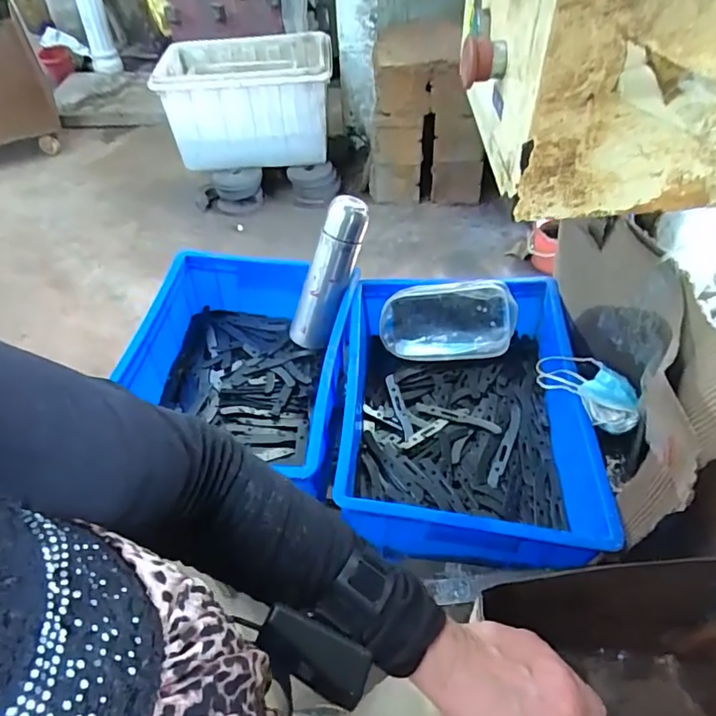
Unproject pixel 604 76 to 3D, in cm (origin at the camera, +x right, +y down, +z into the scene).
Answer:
(16.2, -18.5, 35.7)

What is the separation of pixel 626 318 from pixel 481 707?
0.436 meters

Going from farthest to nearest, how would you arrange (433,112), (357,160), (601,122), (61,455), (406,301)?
(357,160)
(433,112)
(406,301)
(601,122)
(61,455)

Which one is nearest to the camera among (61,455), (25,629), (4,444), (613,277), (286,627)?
(25,629)

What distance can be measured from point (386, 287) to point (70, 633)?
0.680 metres

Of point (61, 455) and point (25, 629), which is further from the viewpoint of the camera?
point (61, 455)

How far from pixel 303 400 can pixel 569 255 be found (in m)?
0.417

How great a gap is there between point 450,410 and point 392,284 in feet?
0.701

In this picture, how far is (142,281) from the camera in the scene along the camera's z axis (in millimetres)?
2042

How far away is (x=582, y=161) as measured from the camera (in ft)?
1.316

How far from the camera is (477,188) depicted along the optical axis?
2163mm

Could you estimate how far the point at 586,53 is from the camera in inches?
13.60

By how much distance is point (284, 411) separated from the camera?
2.530 feet

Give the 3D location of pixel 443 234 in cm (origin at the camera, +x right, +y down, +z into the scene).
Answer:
(33.0, -47.4, 204.3)

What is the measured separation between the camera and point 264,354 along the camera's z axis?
0.841 m

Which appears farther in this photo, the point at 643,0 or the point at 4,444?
the point at 643,0

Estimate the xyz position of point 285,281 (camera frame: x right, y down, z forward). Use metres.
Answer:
(-0.121, -0.125, 0.859)

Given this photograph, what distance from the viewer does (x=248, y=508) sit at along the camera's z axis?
317mm

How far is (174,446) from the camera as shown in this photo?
0.968 feet

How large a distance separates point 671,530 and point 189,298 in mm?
750

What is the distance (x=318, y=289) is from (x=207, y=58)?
1.749m

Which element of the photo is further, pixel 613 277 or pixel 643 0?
pixel 613 277

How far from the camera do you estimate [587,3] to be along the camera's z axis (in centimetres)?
32.6
